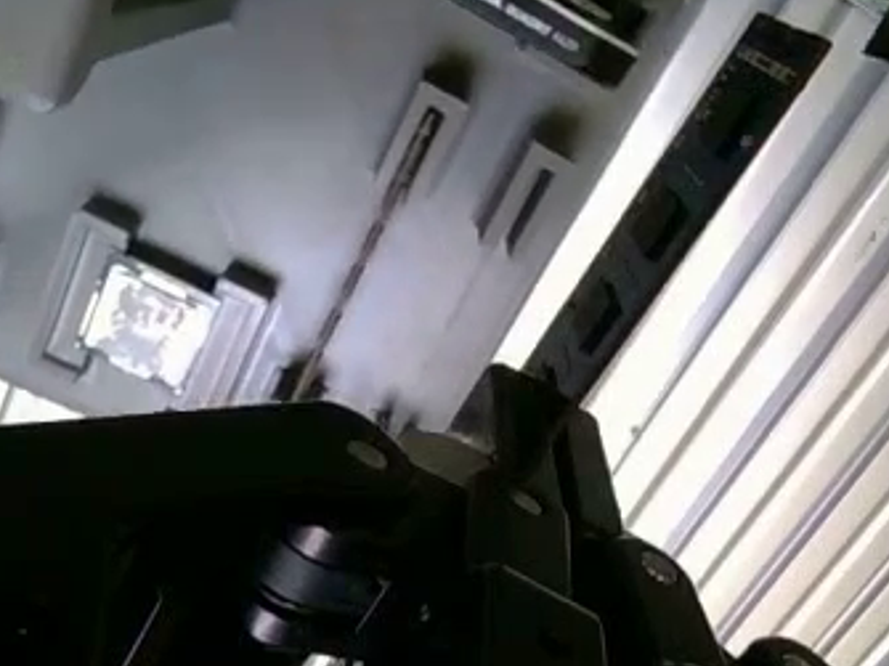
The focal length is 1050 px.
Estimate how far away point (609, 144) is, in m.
0.320
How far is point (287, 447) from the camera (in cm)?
10.4
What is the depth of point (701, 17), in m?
0.310
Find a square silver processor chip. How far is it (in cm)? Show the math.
Pixel: (149, 322)
Edge pixels: (95, 300), (204, 350)
Span in pixels = √((204 − 95)² + (350 − 300)²) = 120 px
Real span ≈ 3.7 cm
Depth = focal length × real span / span in pixels = 1050 × 3.7 / 120 = 32.4 cm
